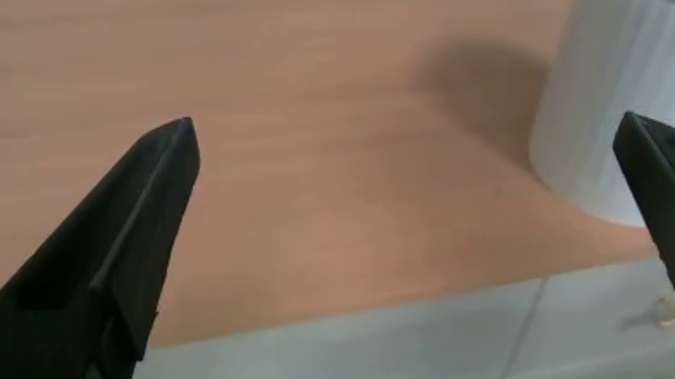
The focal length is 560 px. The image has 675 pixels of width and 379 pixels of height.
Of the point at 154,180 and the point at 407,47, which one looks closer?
the point at 154,180

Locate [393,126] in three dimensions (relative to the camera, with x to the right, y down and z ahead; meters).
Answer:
(0.055, -0.061, 0.532)

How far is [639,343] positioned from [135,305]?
66.2cm

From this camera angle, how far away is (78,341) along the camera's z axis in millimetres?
77

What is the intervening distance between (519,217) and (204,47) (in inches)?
15.61

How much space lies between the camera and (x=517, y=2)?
2.358 ft

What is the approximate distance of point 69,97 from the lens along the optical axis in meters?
0.566

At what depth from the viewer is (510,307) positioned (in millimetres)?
455

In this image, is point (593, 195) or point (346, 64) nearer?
point (593, 195)

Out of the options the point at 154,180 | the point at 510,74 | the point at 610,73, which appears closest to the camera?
the point at 154,180

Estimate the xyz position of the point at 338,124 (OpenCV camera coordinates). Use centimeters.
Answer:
(0.2, -6.3, 53.4)

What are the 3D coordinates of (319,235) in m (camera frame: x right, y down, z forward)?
(-0.013, 0.035, 0.440)

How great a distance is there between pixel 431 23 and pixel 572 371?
17.55 inches

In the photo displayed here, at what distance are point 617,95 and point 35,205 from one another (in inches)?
18.09

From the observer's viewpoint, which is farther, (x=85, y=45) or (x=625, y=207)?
(x=85, y=45)

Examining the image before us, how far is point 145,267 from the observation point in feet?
0.326

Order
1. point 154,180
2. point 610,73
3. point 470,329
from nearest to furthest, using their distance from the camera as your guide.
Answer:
point 154,180 → point 610,73 → point 470,329

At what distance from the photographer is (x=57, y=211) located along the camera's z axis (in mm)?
458

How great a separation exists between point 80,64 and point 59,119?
9.5cm

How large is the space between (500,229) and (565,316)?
0.128 metres

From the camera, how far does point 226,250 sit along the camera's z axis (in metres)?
0.429

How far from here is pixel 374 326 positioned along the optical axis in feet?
1.382

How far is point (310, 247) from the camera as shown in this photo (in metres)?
0.432
